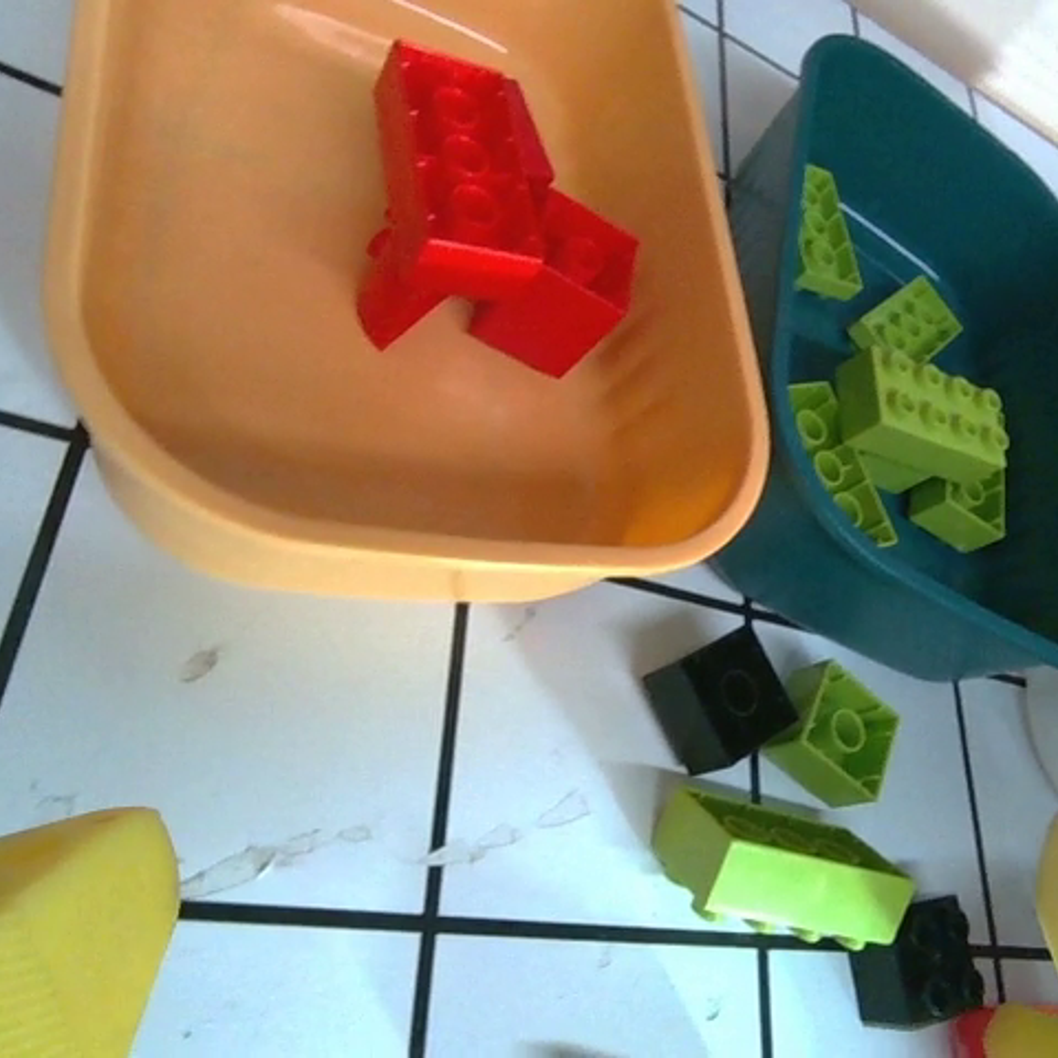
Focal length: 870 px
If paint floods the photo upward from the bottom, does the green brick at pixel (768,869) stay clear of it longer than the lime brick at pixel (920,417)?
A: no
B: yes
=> A
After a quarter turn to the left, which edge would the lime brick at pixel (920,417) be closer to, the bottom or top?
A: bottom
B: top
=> B
